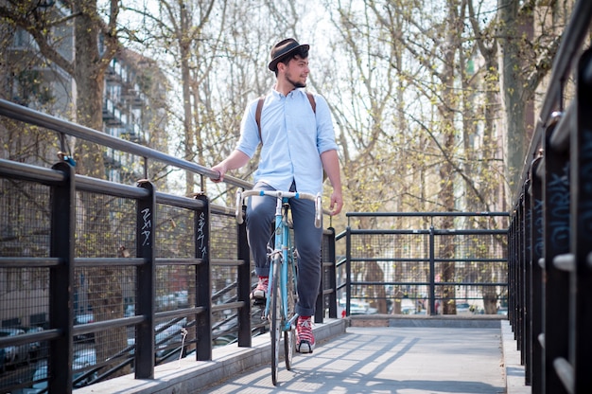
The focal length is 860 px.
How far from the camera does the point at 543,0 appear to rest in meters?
17.2

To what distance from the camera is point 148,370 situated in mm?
4484

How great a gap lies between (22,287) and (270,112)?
2577mm

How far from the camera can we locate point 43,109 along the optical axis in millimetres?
22031

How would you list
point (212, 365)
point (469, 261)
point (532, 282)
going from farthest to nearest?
point (469, 261) > point (212, 365) > point (532, 282)

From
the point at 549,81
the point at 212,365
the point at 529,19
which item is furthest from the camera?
the point at 529,19

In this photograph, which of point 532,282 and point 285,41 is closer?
point 532,282

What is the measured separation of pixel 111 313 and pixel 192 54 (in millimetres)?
17666

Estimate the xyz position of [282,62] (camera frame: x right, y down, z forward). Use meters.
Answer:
(-0.09, -0.90, 5.78)

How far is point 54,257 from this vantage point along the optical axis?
12.2 feet

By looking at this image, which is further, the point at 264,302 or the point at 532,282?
the point at 264,302

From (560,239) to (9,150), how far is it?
18420mm

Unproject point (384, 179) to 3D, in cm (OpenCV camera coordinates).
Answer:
(274, -54, 2672)

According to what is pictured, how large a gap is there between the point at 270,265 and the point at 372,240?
6.89 meters

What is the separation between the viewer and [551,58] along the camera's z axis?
1595cm

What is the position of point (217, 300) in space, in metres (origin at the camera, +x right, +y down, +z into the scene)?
(-0.60, 0.78, 6.52)

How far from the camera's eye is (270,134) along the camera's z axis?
5.80 metres

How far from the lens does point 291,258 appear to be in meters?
5.72

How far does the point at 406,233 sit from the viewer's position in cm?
1194

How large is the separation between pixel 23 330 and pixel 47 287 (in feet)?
0.74

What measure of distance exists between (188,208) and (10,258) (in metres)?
2.08

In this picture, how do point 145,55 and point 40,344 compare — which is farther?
point 145,55

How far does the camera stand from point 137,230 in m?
4.67
